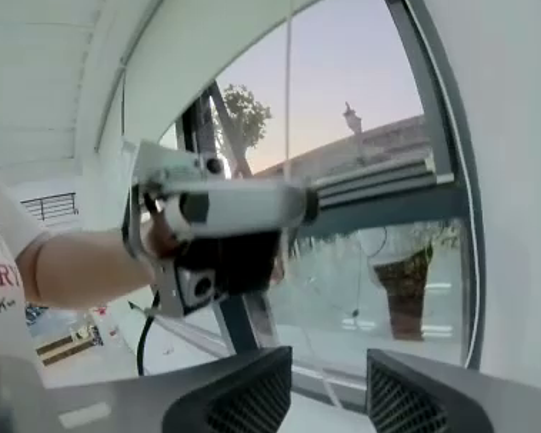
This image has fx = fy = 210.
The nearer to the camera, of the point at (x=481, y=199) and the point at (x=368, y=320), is the point at (x=481, y=199).
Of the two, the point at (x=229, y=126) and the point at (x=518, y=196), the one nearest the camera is the point at (x=518, y=196).
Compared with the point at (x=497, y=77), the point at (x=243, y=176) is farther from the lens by 54.2 cm.
